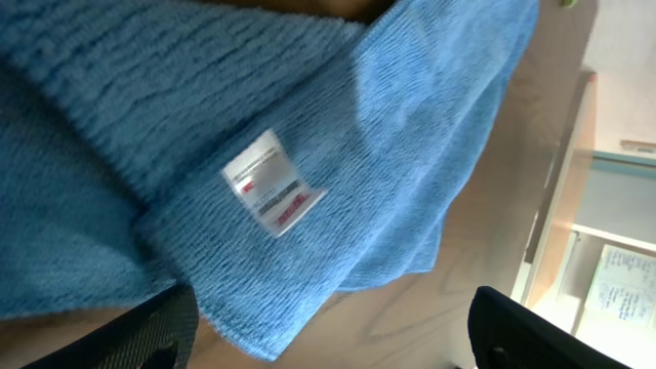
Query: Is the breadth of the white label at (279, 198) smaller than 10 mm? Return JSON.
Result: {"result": false}
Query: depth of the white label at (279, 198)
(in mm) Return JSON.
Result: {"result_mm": 112}
